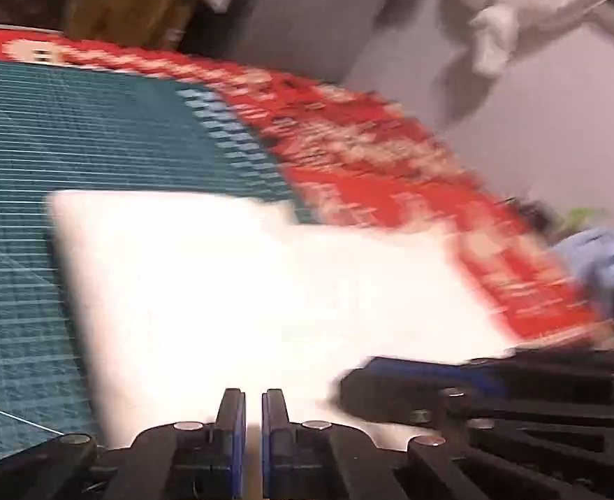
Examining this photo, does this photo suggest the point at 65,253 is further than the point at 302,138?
No

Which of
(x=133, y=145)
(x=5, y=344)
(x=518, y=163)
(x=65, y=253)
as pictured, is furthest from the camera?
(x=518, y=163)

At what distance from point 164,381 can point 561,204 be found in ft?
4.903

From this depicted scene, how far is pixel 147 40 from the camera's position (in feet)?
5.041

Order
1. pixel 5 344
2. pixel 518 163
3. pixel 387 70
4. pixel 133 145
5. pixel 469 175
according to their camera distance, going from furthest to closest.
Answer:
pixel 387 70
pixel 518 163
pixel 469 175
pixel 133 145
pixel 5 344

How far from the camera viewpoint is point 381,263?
0.338m

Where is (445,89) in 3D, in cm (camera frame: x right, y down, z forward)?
(47.8, -54.7, 168.8)

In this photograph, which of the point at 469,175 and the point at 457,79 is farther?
the point at 457,79

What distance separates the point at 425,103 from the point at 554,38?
1.742ft

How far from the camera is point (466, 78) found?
63.96 inches

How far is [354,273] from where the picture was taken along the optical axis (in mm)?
313

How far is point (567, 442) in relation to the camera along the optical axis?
0.130 metres

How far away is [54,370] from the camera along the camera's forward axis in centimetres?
18.2

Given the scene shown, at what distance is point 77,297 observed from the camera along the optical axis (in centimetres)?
19.2

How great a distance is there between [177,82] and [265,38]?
134.9 cm

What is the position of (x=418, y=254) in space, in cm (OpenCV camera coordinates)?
(8.0, 0.3, 36.8)

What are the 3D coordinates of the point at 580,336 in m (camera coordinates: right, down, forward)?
(0.266, 0.079, 0.450)

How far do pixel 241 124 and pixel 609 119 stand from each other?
1279mm

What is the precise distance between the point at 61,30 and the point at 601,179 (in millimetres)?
1825

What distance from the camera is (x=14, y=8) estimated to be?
146.5 centimetres

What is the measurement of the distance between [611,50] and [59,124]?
1.493 meters

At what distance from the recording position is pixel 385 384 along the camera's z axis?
0.641 ft

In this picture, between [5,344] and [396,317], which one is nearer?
[5,344]
